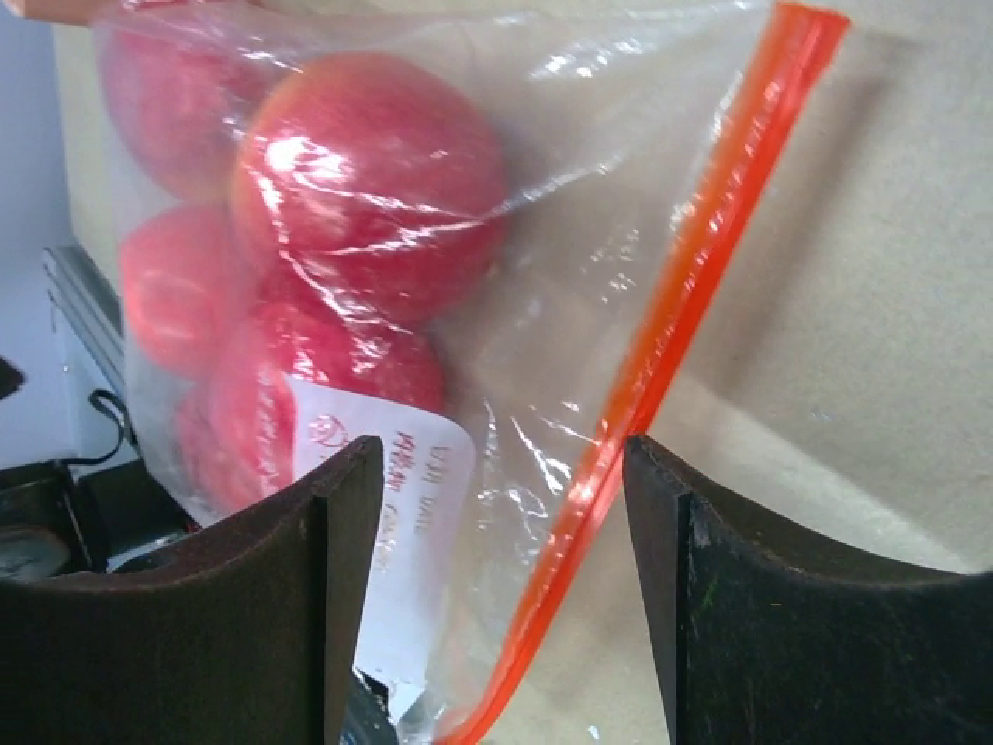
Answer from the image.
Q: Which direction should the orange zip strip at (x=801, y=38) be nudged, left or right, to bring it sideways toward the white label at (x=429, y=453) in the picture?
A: left
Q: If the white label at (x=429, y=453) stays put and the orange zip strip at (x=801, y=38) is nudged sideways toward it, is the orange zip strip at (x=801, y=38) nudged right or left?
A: left
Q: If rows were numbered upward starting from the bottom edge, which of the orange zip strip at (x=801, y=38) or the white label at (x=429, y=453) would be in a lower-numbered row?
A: the white label
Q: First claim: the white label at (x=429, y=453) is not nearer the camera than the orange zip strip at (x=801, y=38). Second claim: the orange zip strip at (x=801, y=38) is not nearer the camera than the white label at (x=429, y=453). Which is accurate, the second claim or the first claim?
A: the first claim
